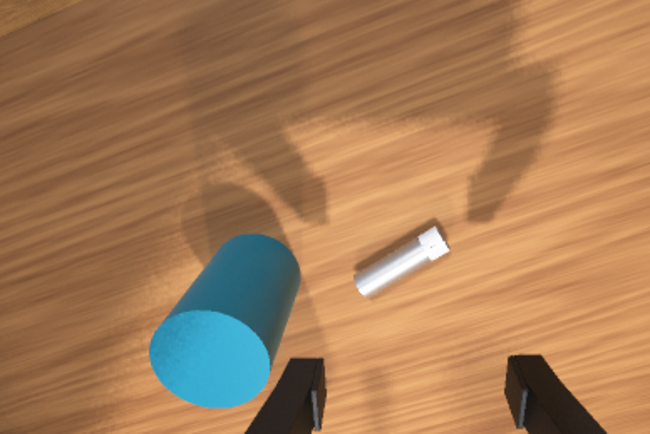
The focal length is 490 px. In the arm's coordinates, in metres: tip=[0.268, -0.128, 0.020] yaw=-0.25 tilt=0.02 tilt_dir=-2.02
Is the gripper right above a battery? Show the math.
Battery: pixel (401, 262)
Spot straight below the gripper: (406, 273)
Error right in the picture ≈ -0.003 m
Error up in the picture ≈ 0.007 m
Picture right, in the arm's axes = (cos(yaw), sin(yaw)) = (cos(-0.25), sin(-0.25)) = (0.969, -0.247)
Picture up, in the arm's axes = (-sin(yaw), cos(yaw)) = (0.247, 0.969)
Move = error right × picture right + error up × picture up = -0.003 × (0.969, -0.247) + 0.007 × (0.247, 0.969) = (-0.001, 0.008) m
New position = tip + move = (0.268, -0.128) + (-0.001, 0.008) = (0.267, -0.120) m
Distance to move = √((-0.001)² + 0.008²) = 0.008 m
Lined up (within 0.02 m)? 0.008 < 0.02, so yes
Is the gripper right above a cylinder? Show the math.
Cylinder: pixel (228, 324)
Spot straight below the gripper: (406, 273)
Error right in the picture ≈ -0.070 m
Error up in the picture ≈ 0.011 m, after correcting for the viewing angle (in raw pixels, the point is below the landing spot)
Picture right, in the arm's axes = (cos(yaw), sin(yaw)) = (cos(-0.25), sin(-0.25)) = (0.969, -0.247)
Picture up, in the arm's axes = (-sin(yaw), cos(yaw)) = (0.247, 0.969)
Move = error right × picture right + error up × picture up = -0.070 × (0.969, -0.247) + 0.011 × (0.247, 0.969) = (-0.065, 0.028) m
New position = tip + move = (0.268, -0.128) + (-0.065, 0.028) = (0.203, -0.100) m
Distance to move = √((-0.065)² + 0.028²) = 0.071 m
Lined up (within 0.02 m)? 0.071 ≥ 0.02, so no
